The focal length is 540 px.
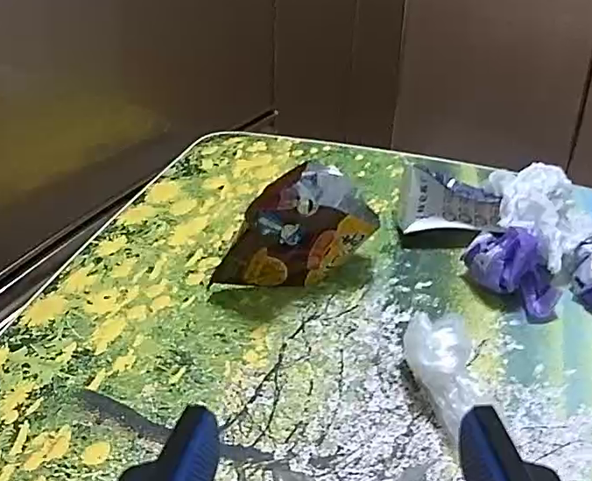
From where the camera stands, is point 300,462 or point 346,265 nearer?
point 300,462

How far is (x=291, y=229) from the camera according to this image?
0.329 metres

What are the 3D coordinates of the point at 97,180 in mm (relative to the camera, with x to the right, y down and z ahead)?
(-190, -58, 490)

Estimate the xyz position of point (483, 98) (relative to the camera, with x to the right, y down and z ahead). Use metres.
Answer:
(0.433, -0.338, 1.176)

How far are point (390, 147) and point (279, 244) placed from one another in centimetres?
106.6

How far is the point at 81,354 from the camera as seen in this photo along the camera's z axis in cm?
30.2

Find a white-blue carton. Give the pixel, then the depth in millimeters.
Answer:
(440, 211), 393 millimeters

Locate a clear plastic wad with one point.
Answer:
(440, 364)

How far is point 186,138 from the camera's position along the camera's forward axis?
1.975 feet

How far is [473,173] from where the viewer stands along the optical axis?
0.517 m

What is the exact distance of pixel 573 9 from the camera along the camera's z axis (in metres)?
0.976

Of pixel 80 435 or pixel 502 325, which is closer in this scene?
pixel 80 435

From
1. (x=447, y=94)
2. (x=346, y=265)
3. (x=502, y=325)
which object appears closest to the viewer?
(x=502, y=325)

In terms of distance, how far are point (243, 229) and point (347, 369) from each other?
0.102 meters

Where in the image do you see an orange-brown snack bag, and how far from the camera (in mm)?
(300, 233), 333 mm

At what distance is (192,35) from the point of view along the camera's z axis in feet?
1.806

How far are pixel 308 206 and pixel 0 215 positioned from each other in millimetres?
259

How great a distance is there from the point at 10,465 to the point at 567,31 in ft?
3.976

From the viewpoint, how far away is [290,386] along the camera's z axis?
0.935ft

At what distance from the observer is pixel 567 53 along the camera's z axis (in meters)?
1.029
